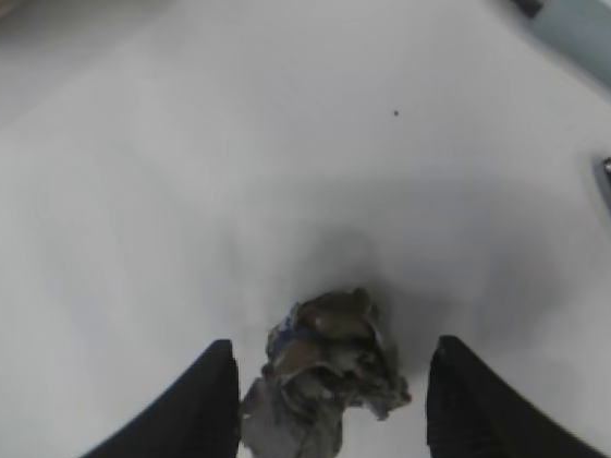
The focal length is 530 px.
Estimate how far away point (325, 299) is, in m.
0.125
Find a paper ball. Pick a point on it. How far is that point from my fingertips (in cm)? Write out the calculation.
Where the fingertips would meet: at (330, 353), depth ~ 12.1 cm
Paper ball: at (324, 394), depth ~ 11.2 cm
Forward = object depth - fingertip depth = 11.2 - 12.1 = -0.9 cm
Right of the fingertips ~ -0.1 cm
Down from the fingertips ~ 0.6 cm
Straight-line distance = sqrt(forward**2 + right**2 + down**2) = sqrt((-0.9)**2 + (-0.1)**2 + 0.6**2) = 1.1 cm
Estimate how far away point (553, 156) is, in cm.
11.7
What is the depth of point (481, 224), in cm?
12.3
